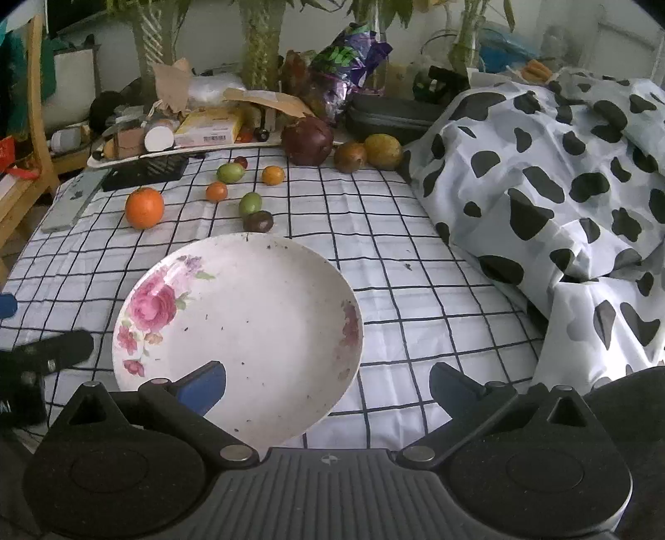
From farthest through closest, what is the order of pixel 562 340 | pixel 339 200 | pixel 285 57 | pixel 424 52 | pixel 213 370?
pixel 424 52 → pixel 285 57 → pixel 339 200 → pixel 562 340 → pixel 213 370

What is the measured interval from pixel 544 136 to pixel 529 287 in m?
0.28

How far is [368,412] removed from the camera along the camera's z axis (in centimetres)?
22.0

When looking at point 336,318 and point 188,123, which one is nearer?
point 336,318

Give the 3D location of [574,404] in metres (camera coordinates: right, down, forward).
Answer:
(0.069, 0.033, 0.063)

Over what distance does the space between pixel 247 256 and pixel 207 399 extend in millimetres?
201

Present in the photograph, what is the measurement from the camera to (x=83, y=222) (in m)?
0.34

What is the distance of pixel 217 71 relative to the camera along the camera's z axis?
2.466ft

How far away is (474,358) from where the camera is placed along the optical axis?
0.26 meters

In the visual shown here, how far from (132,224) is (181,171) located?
0.14 metres

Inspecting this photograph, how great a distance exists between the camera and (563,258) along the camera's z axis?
23.9cm

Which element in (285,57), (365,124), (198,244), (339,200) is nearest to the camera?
(198,244)

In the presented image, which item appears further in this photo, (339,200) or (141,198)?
(339,200)

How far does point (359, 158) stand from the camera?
414mm

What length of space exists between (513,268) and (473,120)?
252 mm

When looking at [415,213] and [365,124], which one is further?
[365,124]

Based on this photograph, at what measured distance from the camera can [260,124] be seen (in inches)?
19.58

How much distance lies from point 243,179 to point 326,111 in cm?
20.4

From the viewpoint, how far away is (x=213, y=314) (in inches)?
10.18

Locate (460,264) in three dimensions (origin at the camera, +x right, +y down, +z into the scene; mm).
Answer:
(150, -28, 333)

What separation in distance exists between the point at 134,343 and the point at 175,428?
0.20m

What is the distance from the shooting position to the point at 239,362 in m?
0.23

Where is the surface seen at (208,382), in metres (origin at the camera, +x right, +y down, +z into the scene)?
(-0.045, 0.035, 0.107)
